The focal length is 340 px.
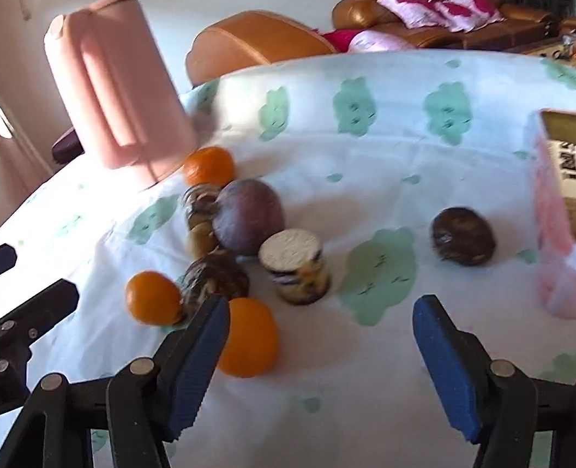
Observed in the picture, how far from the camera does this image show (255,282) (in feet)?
0.681

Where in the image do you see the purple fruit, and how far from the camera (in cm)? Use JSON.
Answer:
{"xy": [248, 214], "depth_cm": 19.7}

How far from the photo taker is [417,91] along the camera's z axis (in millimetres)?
267

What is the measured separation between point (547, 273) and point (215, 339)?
15.8 cm

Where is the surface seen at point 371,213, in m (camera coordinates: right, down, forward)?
(0.057, -0.014, 0.225)

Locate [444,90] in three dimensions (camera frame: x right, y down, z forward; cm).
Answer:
(13.7, -12.7, 25.3)

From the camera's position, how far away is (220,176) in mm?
289

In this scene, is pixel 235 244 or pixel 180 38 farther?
pixel 180 38

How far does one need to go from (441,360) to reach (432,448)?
6.3 cm

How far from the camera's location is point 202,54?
4.856 ft

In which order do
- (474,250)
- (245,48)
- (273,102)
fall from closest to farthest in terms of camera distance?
(474,250) < (273,102) < (245,48)

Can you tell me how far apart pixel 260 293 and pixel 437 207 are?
0.130 metres

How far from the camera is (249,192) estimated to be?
0.661 feet

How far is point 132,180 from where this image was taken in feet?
1.117

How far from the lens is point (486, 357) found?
0.076 m

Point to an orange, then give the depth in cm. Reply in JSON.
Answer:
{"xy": [248, 343], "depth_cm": 14.7}

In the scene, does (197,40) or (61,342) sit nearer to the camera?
(61,342)

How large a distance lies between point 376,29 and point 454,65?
215.3cm

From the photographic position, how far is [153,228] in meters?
0.282
